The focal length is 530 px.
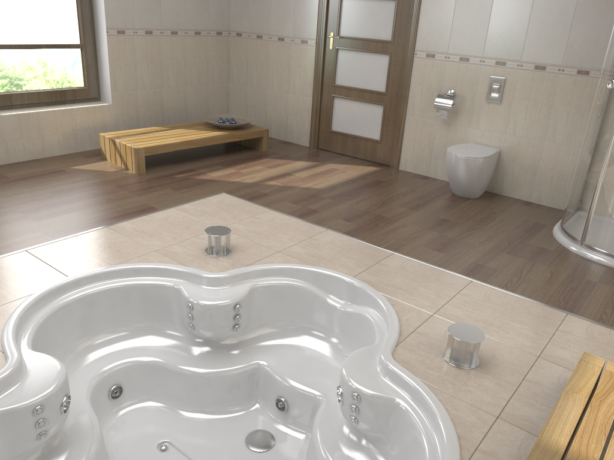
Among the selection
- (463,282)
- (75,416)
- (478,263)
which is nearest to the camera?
(75,416)

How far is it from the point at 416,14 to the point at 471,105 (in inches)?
35.7

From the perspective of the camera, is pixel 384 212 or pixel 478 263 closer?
pixel 478 263

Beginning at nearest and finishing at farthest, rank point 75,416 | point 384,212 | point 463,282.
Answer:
point 75,416, point 463,282, point 384,212

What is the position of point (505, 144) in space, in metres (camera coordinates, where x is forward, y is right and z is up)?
(4.33, 1.61, 0.70)

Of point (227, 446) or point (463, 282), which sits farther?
point (463, 282)

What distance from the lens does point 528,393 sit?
2080 mm

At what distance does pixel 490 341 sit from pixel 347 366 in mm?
679

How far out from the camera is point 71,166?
445 cm

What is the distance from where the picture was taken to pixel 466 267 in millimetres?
3104

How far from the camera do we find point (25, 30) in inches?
173

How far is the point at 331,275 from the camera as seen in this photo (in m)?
2.88

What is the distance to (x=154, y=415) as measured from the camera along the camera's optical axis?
2728 millimetres

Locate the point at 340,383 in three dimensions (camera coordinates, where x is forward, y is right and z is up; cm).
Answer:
(224, 14, -64)

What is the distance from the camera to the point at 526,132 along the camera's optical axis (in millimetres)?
4199

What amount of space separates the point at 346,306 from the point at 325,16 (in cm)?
328

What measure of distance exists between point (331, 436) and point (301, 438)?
35cm

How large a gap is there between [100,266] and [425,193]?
8.59 ft

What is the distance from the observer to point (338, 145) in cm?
538

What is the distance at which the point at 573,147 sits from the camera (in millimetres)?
4019

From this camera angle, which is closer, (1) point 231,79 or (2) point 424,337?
(2) point 424,337

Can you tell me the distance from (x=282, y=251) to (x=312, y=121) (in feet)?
8.66

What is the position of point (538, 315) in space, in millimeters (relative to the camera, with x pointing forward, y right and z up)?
(2637, 1149, -427)
